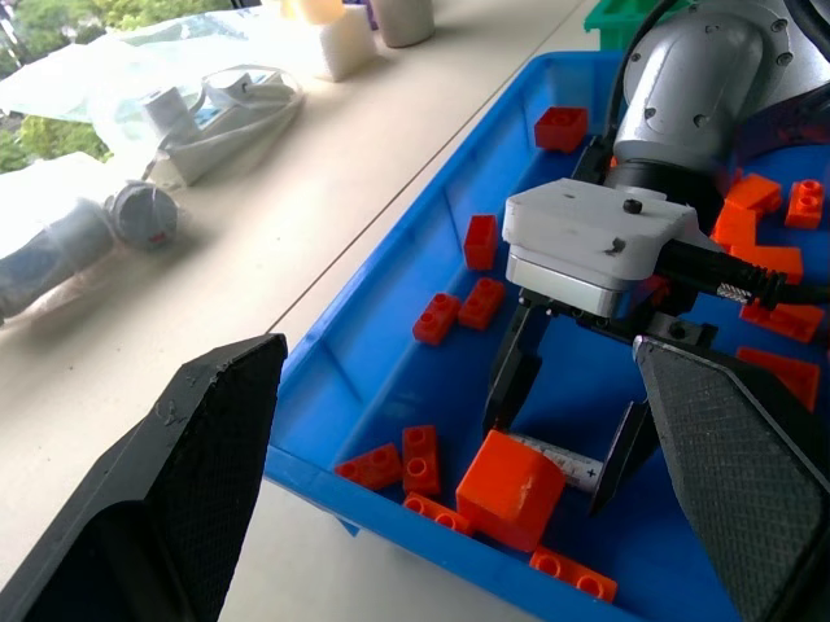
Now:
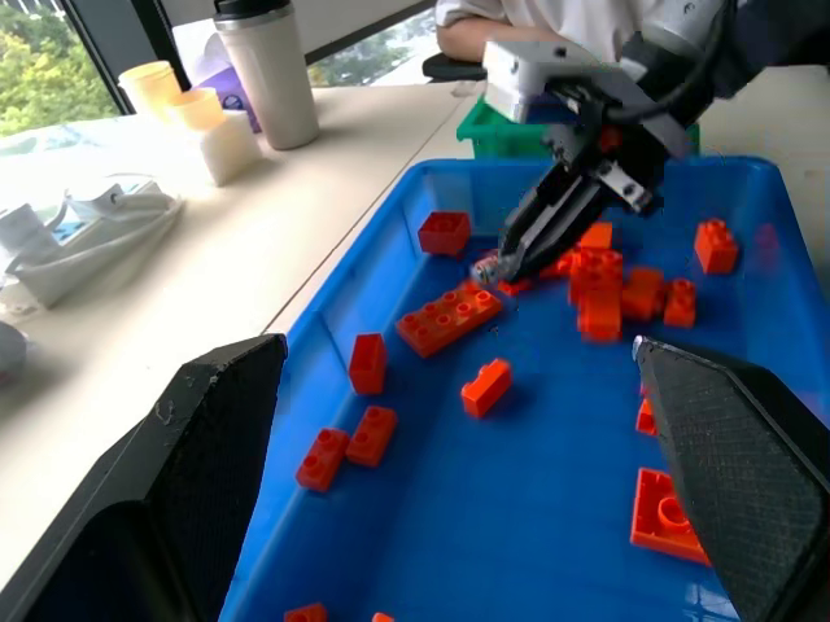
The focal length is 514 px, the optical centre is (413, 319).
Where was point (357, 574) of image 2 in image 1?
[463, 410]
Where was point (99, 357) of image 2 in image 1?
[236, 227]
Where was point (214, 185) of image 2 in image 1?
[332, 81]
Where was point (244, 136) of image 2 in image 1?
[362, 32]
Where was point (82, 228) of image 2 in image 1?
[218, 114]
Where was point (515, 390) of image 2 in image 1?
hidden
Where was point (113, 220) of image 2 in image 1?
[245, 108]
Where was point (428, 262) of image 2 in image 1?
[541, 157]
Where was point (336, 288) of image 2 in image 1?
[458, 167]
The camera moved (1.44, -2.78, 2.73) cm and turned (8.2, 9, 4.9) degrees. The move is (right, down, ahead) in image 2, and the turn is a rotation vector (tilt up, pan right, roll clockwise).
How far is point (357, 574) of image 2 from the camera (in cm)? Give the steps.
Match in image 1: (463, 410)
Lens distortion: small
With the camera's turn undone = (463, 410) rotated by (-8.2, -9, -4.9) degrees = (393, 487)
Parallax in y = 487 - 574 = -87 px
Pixels from centre = 487 - 319 = 168 px
Depth = (focal length × move down - pixels from centre × move ahead) / parallax = (514 × (-2.78) - 168 × 2.73) / (-87) = (-1428.92 - 458.64) / (-87) = -1887.56 / (-87) = 21.7 cm
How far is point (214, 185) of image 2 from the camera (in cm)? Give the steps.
Match in image 1: (332, 81)
Lens distortion: small
With the camera's turn undone = (332, 81) rotated by (-8.2, -9, -4.9) degrees = (236, 169)
Parallax in x = 236 - 214 = 22 px
Pixels from centre = 236 - 413 = -177 px
Depth = (focal length × move right - pixels from centre × move ahead) / parallax = (514 × 1.44 - (-177) × 2.73) / 22 = (740.16 - (-483.21)) / 22 = 1223.37 / 22 = 55.6 cm
